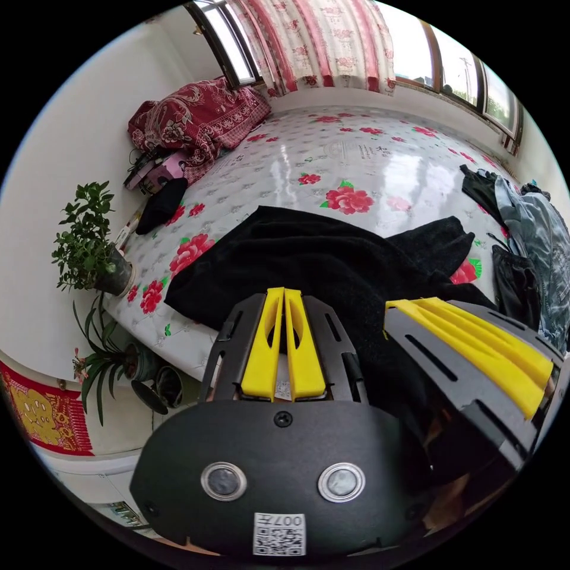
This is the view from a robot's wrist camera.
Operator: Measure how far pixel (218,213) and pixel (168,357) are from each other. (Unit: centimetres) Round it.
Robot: 45 cm
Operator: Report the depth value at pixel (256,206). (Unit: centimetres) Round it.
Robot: 46 cm
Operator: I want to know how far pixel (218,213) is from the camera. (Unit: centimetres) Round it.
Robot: 49 cm
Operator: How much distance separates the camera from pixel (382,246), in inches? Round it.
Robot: 12 in
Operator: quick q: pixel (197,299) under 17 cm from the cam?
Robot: No
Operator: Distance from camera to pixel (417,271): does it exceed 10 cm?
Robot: Yes
